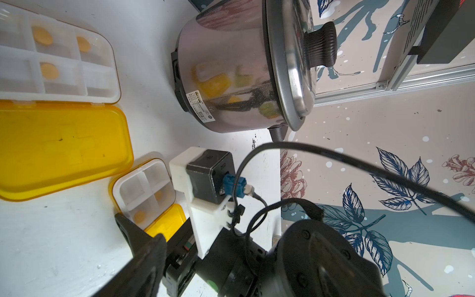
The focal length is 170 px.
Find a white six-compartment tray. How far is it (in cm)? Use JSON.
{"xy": [86, 82], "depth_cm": 16.0}
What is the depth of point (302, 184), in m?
0.740
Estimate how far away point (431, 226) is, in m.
0.507
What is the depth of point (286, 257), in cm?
10.8
